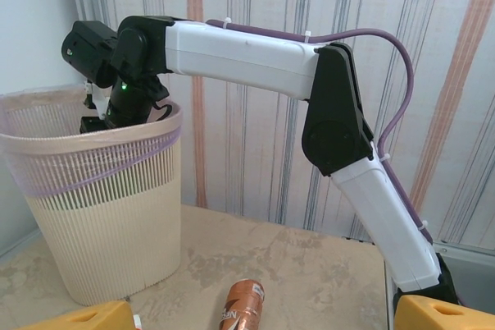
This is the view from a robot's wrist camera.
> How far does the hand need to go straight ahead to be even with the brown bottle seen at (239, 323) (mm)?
257mm
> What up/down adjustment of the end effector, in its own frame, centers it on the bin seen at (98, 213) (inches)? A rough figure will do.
down 6in
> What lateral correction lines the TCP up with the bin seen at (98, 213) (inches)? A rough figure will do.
left 9in
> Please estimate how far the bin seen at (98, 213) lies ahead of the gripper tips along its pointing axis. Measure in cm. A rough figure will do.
31cm
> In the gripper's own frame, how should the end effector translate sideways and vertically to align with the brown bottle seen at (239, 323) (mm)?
left 30mm; down 291mm
